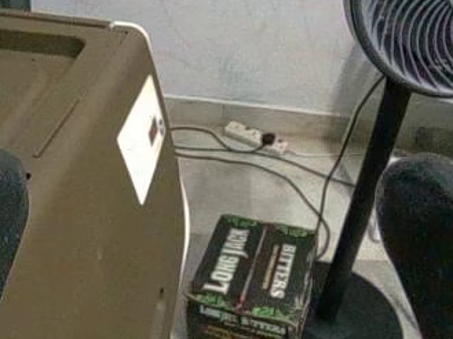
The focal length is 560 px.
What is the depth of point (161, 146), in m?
0.410
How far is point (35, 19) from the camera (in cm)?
41.1
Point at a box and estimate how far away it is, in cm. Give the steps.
Pixel: (248, 296)
Edges: (193, 281), (306, 306)
Apparent span = √((306 - 193)² + (306 - 281)²) = 116 px
Real span ≈ 18.7 cm
Distance = focal length × real span / apparent span = 560 × 18.7 / 116 = 90.3 cm
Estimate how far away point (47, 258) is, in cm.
23.6
